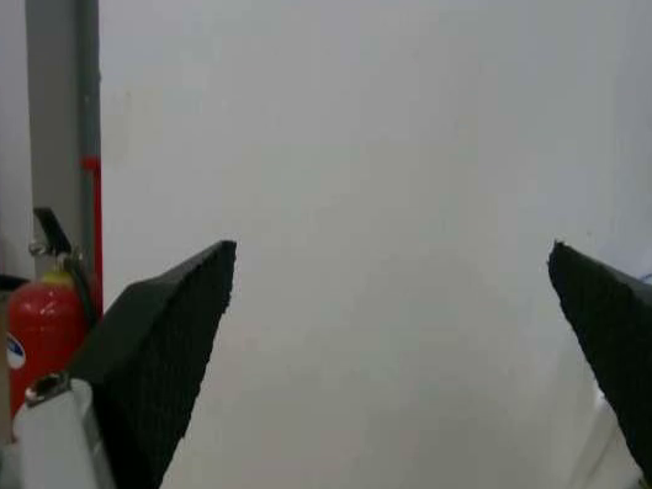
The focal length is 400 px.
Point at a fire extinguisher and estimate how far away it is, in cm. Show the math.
Pixel: (52, 314)
Endpoints: (8, 312), (95, 312)
Size in the image = 95 - 8 = 87 px
Real size ~ 13.3 cm
Distance = focal length * real size / size in the image = 400 * 13.3 / 87 = 61.1 cm
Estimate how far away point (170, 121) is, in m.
0.546
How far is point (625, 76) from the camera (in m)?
0.438
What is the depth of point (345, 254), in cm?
51.4
